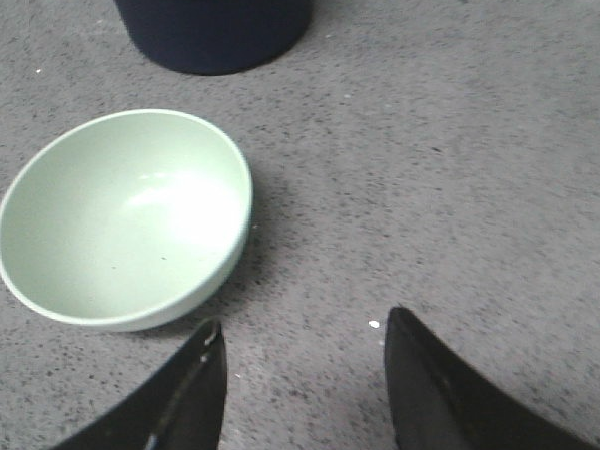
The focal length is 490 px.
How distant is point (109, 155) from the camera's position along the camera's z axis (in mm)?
309

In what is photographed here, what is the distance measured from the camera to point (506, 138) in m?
0.338

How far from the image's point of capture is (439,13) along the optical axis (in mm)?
416

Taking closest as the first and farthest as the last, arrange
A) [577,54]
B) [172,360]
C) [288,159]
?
[172,360]
[288,159]
[577,54]

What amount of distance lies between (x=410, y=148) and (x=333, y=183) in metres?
0.061

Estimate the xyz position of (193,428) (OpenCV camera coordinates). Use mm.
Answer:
(-18, 34, 83)

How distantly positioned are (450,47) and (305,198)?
183mm

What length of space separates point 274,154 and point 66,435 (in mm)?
206

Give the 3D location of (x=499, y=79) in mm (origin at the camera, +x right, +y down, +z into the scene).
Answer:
(149, -109, 370)

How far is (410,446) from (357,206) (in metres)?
0.228

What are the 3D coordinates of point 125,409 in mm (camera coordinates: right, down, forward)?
(-27, 28, 77)

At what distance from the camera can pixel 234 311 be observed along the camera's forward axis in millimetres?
284

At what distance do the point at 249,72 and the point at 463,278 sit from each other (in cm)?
22.8

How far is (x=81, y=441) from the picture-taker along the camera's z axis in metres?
0.068

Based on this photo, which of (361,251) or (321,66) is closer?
(361,251)

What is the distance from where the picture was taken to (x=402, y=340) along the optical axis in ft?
0.318

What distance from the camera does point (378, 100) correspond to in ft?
1.199

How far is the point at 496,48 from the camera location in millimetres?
388

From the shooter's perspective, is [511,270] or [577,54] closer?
[511,270]

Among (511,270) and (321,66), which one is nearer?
(511,270)

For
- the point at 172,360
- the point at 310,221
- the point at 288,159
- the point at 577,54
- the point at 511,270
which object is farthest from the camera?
the point at 577,54

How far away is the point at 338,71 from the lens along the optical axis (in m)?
0.385

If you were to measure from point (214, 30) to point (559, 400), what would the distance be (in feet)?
1.031
